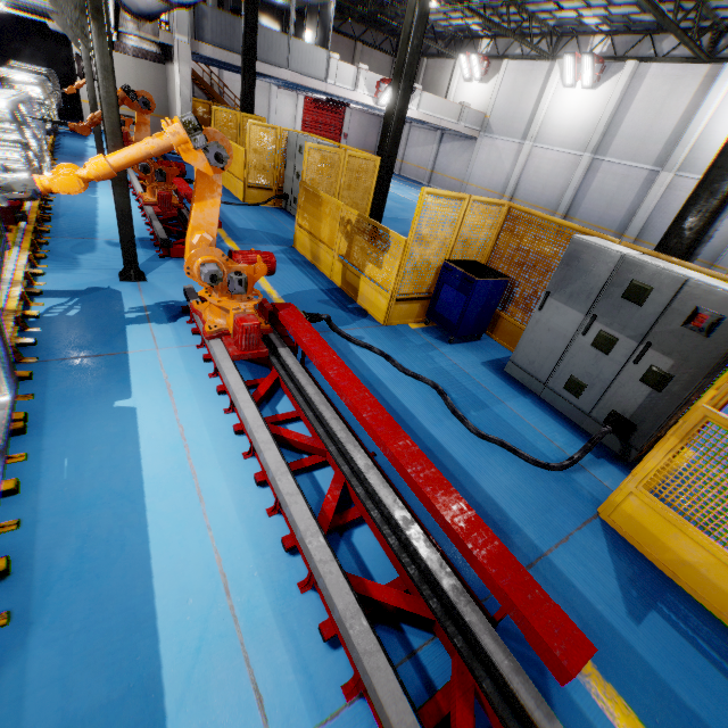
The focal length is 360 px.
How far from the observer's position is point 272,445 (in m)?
3.11

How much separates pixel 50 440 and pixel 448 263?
5.58 metres

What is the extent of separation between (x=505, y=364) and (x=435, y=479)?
3834mm

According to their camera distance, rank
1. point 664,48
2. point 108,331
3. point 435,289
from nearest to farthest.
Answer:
point 108,331, point 435,289, point 664,48

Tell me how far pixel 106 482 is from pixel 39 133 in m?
8.76

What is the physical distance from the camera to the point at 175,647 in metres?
2.17

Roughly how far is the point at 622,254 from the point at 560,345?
1.33 meters

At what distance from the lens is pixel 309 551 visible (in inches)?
95.5

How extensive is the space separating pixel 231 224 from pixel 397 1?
21.7 metres

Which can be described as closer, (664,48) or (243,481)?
(243,481)

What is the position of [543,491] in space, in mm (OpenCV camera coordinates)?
(1903, 1360, 3867)

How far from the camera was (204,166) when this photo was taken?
347 cm

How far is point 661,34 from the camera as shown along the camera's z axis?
647 inches

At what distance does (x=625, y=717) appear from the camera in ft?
7.74

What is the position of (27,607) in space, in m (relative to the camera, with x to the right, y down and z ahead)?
(-2.01, 1.46, 2.17)

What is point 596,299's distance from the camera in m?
4.66

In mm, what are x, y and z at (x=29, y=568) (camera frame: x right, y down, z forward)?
(-2152, 1311, 2338)

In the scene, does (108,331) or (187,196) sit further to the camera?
(187,196)

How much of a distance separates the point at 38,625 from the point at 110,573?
388mm

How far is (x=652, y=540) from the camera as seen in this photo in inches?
134

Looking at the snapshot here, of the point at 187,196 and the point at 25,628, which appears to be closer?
the point at 25,628

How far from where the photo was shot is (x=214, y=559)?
2.62 meters

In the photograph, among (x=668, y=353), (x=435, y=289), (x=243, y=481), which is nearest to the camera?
(x=243, y=481)
